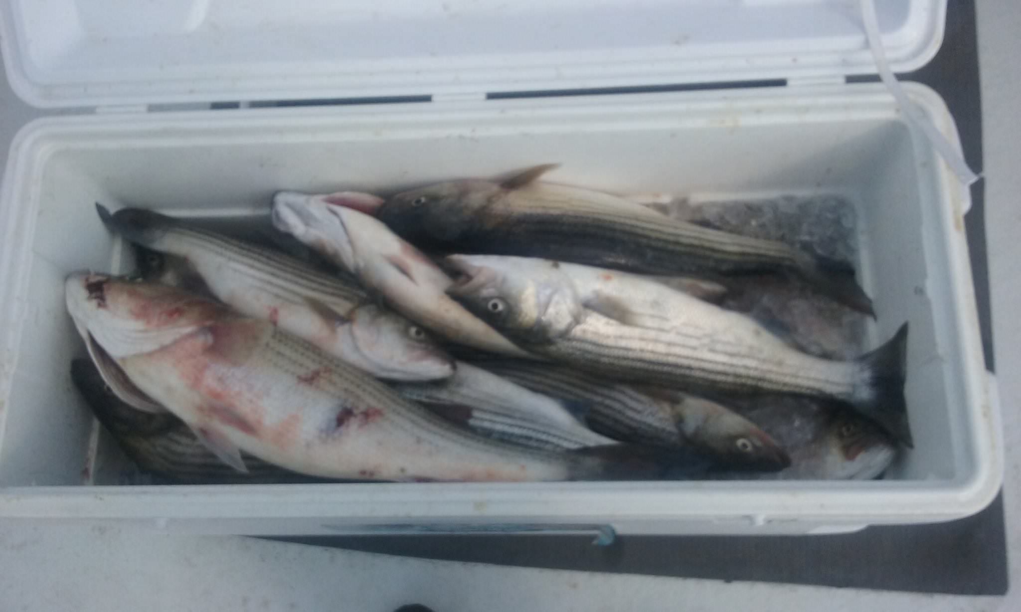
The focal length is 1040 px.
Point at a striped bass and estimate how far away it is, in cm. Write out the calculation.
Location: (294, 395)
Edges: (70, 309), (649, 468)
Apparent size = √((649 − 70)² + (468 − 309)²) = 600 px
Physical size ≈ 59.0 cm
Distance = focal length × physical size ÷ apparent size = 1040 × 59.0 ÷ 600 = 102.3 cm
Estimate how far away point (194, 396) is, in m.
1.022
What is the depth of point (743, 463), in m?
1.049
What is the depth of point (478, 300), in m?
1.044
